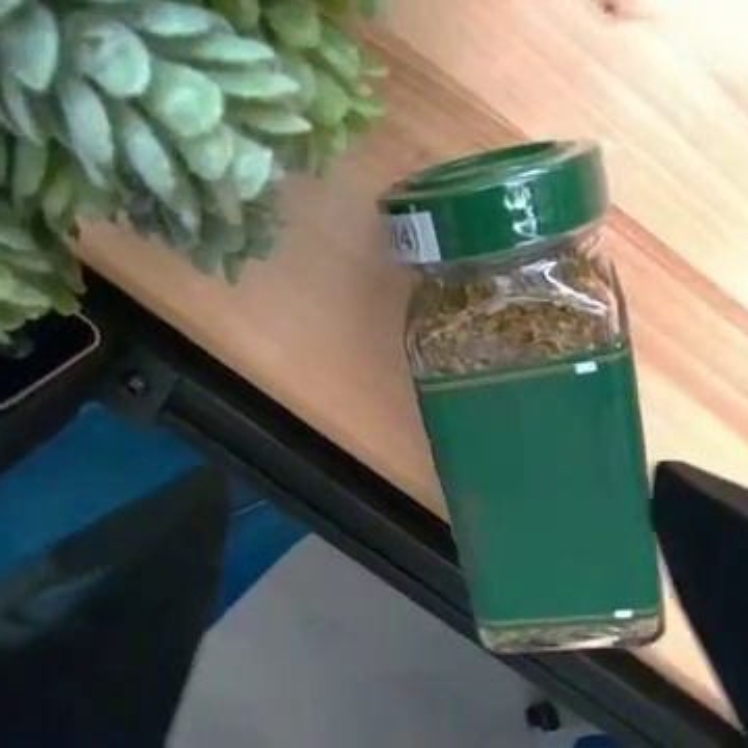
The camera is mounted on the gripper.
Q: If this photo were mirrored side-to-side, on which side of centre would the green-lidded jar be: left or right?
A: left
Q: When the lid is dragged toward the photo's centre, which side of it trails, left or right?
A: right
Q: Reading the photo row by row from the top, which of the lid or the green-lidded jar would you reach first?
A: the lid
